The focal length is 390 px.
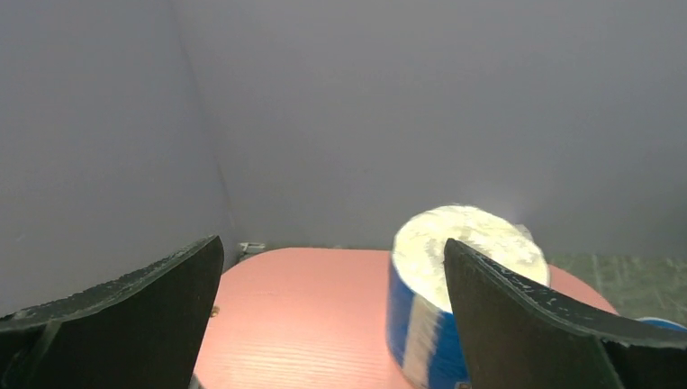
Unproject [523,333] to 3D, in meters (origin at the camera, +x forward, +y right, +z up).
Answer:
(0.081, 0.038, -0.029)

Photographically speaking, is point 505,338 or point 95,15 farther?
point 95,15

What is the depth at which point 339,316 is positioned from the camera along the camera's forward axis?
0.36m

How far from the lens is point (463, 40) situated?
630 millimetres

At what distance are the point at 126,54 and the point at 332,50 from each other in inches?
12.27

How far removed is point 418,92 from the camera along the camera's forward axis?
2.263 feet

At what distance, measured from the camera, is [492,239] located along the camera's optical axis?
0.945 ft

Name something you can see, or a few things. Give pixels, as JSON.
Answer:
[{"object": "shelved blue roll", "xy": [445, 313]}]

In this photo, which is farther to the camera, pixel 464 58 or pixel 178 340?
pixel 464 58

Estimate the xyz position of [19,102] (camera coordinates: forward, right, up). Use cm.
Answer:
(36.6, -30.5, 8.7)

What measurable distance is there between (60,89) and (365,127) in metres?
0.48

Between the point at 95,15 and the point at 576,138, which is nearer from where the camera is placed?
the point at 95,15

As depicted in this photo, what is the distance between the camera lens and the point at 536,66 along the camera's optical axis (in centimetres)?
64.1

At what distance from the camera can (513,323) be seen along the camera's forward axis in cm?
8.6

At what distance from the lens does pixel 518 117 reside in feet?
2.29

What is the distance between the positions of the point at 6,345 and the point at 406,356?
0.28 m

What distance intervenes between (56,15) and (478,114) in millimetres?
623

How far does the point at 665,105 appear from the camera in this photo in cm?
65.6
